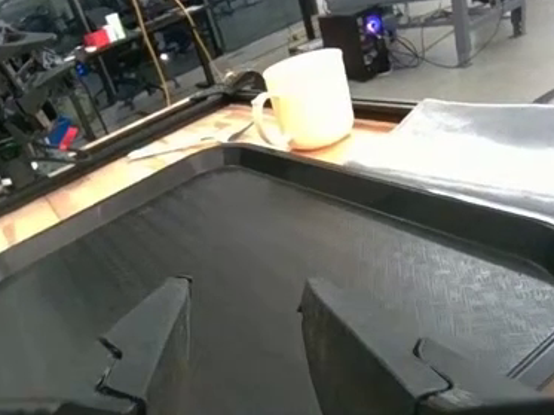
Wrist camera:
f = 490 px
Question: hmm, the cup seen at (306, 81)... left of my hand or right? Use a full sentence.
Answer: In the photo, the cup seen at (306, 81) is found to the right of the gripper.

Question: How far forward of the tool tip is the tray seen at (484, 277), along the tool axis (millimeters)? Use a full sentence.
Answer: Counting only the direction the gripper points, the tray seen at (484, 277) is ahead of the jaw tips by 159 mm.

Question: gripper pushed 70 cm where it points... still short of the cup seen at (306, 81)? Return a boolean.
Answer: false

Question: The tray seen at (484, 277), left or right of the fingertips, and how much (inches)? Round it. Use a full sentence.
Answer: To line the gripper up with the tray seen at (484, 277), it needs to move 6 in to the right.

